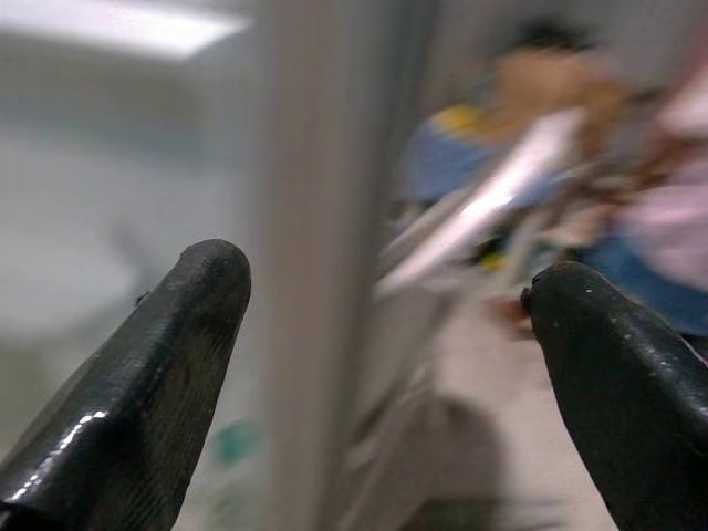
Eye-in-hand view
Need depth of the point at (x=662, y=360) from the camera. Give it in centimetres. about 6.4 centimetres
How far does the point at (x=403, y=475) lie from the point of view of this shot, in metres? about 0.895 metres
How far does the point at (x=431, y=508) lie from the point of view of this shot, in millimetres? about 846 millimetres
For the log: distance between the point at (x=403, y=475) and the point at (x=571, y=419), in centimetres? about 90.6 centimetres
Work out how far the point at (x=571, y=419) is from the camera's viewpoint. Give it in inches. about 3.3 inches
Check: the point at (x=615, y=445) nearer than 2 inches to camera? no
